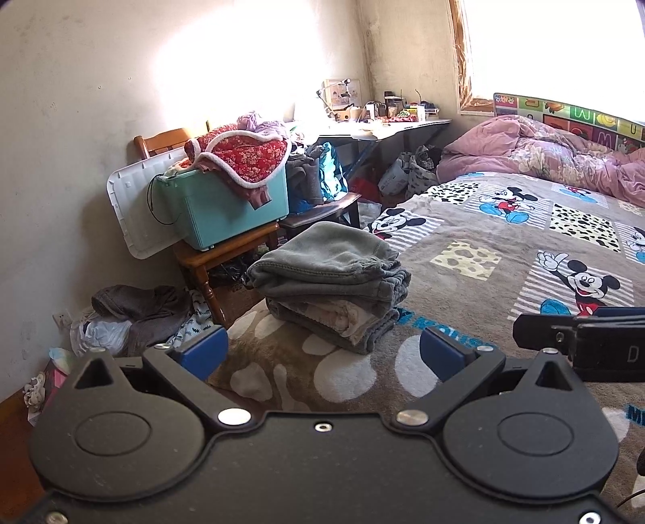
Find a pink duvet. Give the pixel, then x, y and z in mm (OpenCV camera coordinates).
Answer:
(536, 155), at (1090, -534, 1191)

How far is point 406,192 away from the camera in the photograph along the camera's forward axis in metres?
1.86

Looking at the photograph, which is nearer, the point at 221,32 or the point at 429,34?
the point at 221,32

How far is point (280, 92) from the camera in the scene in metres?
1.55

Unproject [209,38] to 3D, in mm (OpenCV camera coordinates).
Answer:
(-582, -1124, 1136)

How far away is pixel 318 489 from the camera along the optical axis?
41 millimetres

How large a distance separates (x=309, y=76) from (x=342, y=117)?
34.7 centimetres

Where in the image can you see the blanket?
(483, 257)

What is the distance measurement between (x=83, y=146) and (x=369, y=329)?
132.4 cm

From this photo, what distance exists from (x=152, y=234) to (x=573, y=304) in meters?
1.41

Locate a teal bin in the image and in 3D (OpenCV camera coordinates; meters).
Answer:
[229,213], at (-0.341, -0.168, 1.047)

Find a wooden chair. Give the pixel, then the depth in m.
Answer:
(220, 251), 1.064 m

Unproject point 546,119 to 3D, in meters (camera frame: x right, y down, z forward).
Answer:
(1.339, -0.845, 1.282)

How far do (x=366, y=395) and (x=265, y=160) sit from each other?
859mm

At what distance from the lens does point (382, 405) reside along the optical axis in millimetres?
365

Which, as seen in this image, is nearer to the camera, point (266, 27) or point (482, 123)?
point (266, 27)

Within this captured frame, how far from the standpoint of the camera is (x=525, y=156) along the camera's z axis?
1.23 metres

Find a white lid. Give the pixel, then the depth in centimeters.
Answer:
[135, 209], 105.7 centimeters

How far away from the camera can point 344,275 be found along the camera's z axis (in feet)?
1.35

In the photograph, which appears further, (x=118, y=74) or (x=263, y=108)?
(x=263, y=108)

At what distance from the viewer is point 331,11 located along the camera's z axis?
1582 mm

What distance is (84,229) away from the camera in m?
1.00

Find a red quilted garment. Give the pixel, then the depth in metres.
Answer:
(245, 155), 0.957 metres
